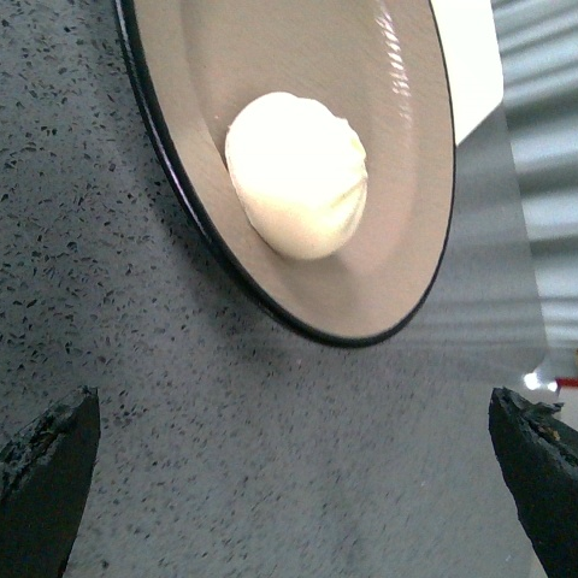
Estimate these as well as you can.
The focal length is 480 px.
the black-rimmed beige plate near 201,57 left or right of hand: Left
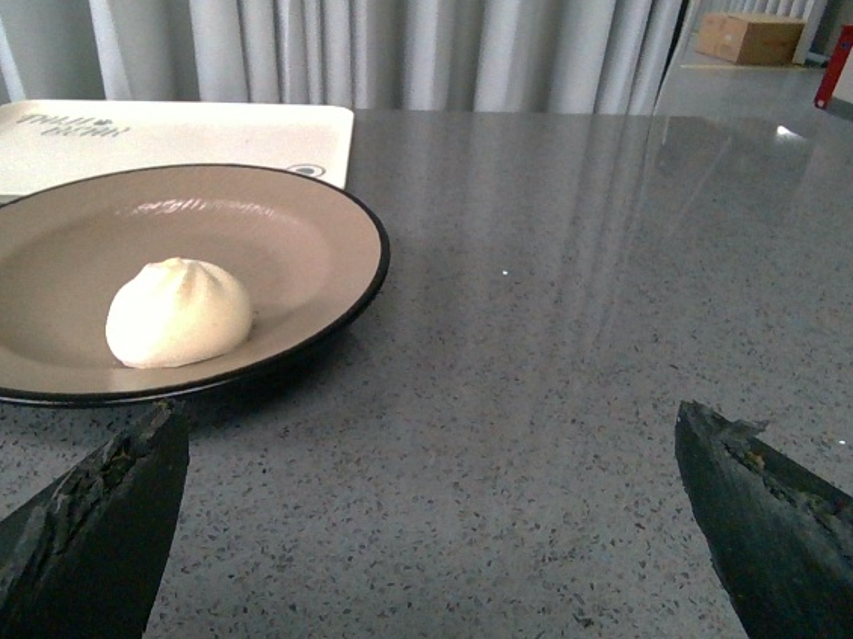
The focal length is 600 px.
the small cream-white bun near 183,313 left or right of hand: Left
